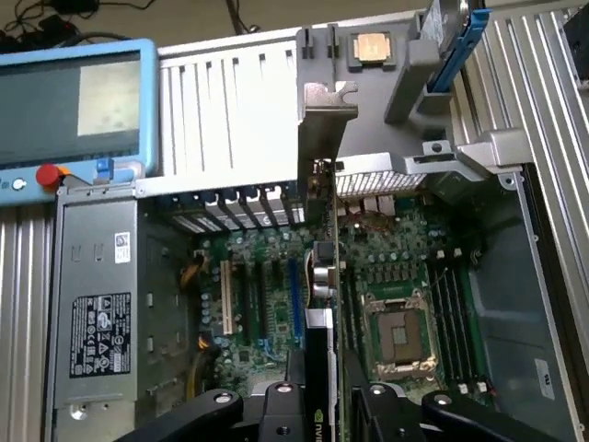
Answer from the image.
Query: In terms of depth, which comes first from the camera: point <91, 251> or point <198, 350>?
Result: Point <91, 251>
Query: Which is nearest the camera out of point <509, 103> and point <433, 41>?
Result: Point <433, 41>
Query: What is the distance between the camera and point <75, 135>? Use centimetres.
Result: Roughly 48.1 cm
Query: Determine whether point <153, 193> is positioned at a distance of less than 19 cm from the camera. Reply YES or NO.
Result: NO
